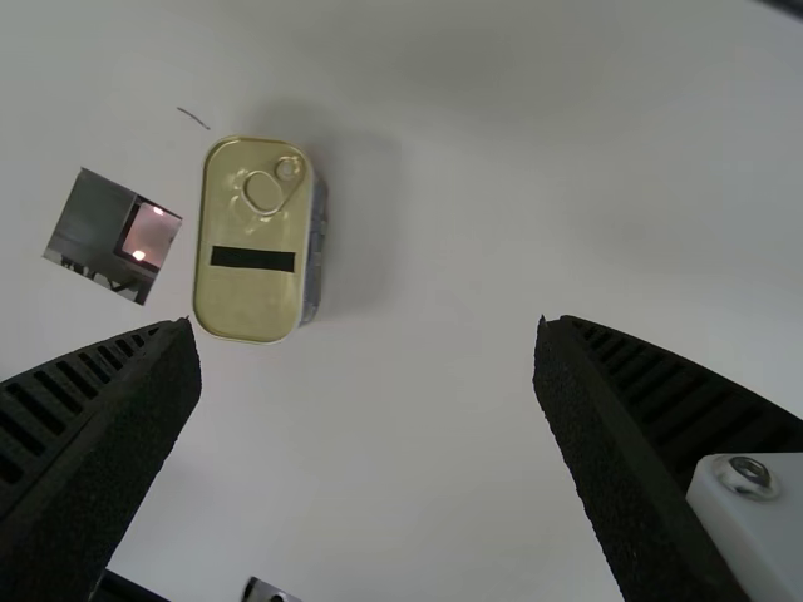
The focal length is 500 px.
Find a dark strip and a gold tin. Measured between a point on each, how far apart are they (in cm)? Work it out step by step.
Dark strip: at (223, 256), depth ≈ 24.5 cm
Gold tin: at (264, 200), depth ≈ 24.3 cm
Difference across the image ≈ 3.4 cm
Depth difference = 24.5 - 24.3 = 0.2 cm
Total distance = sqrt(difference across the image^2 + depth difference^2) = sqrt(3.4^2 + 0.2^2) = 3.4 cm
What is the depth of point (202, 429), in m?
0.30
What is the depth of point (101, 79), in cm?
29.1
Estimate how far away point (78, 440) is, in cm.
7.4
